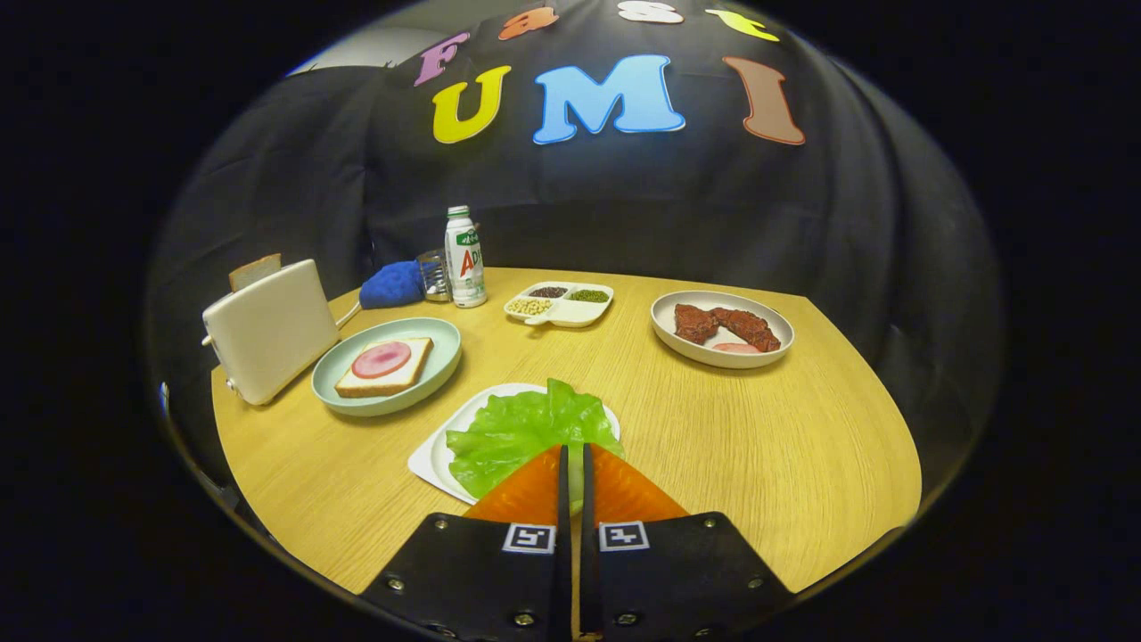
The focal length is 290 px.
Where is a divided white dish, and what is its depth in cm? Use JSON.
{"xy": [580, 312], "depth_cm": 45.6}
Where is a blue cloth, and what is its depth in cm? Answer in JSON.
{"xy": [392, 285], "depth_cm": 52.4}
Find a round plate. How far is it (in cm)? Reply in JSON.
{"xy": [713, 359], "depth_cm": 30.4}
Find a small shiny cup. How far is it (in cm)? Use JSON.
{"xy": [434, 275], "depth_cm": 53.4}
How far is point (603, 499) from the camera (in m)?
0.092
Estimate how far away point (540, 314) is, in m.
0.449
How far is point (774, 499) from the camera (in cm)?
14.1
